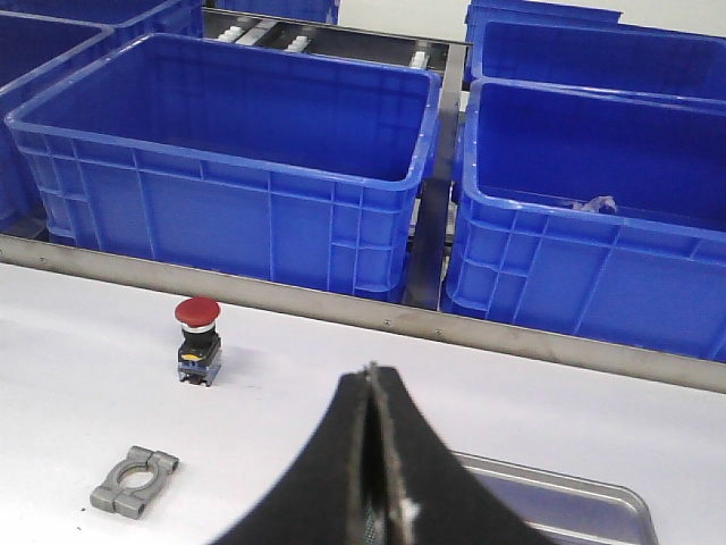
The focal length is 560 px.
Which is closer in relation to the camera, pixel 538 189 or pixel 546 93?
pixel 546 93

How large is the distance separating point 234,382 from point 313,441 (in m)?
0.461

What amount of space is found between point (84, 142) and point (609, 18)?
149.1 centimetres

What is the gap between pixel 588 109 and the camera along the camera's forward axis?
73.3 cm

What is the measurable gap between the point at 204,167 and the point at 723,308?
0.513 meters

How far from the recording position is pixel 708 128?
0.717 meters

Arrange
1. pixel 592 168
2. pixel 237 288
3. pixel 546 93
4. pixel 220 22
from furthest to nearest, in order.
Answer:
pixel 220 22
pixel 592 168
pixel 546 93
pixel 237 288

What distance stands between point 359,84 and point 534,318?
404 millimetres

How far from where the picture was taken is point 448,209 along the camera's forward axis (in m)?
0.748

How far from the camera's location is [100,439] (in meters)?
0.456

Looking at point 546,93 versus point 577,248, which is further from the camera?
point 546,93

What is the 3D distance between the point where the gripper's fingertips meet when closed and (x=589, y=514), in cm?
39.5

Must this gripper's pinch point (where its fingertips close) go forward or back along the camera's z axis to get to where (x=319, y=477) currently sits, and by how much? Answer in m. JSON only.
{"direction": "back", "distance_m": 0.041}

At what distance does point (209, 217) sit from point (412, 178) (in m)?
0.218

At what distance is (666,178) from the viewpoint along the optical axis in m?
0.766

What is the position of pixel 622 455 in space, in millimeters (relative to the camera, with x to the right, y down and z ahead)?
(229, 171, 492)

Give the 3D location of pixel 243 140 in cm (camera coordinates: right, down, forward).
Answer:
(-17.8, -18.3, 86.0)

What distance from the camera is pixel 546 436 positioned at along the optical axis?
0.502 metres

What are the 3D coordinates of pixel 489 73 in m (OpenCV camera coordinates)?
(0.233, -0.333, 1.005)

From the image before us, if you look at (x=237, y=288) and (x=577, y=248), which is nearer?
(x=577, y=248)

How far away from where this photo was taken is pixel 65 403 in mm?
485

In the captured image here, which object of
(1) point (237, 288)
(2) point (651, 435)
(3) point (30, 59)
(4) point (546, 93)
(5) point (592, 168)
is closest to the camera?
(2) point (651, 435)

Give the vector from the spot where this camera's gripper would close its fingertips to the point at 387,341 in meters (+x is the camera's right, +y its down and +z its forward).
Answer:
(0.027, 0.056, 0.483)

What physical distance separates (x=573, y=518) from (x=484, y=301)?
22.1 cm

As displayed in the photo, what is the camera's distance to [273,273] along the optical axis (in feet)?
2.026

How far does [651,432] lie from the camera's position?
0.519 metres

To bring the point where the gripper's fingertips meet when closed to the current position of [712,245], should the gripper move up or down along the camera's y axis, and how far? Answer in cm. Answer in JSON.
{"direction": "up", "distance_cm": 4.4}
